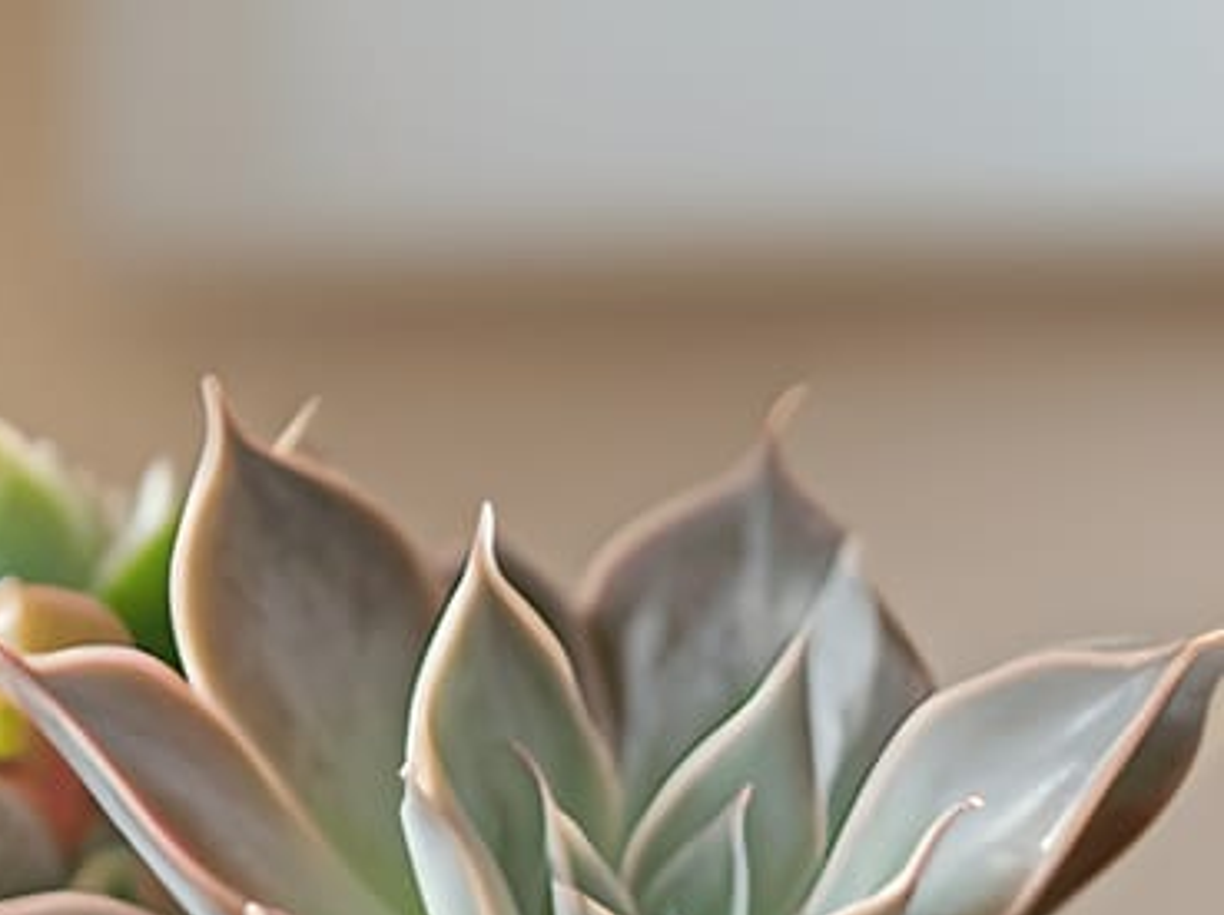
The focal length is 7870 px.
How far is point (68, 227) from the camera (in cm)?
134.6
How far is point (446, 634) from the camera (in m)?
0.87
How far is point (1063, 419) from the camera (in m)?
1.32
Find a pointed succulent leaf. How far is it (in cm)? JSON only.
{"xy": [300, 621], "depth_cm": 88.9}
